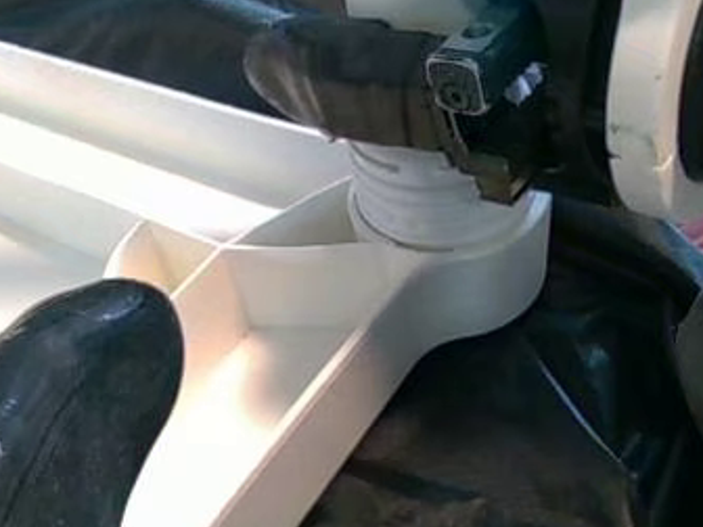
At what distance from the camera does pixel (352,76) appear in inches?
7.0
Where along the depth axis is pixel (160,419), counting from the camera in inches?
3.6
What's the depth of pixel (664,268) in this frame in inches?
8.9
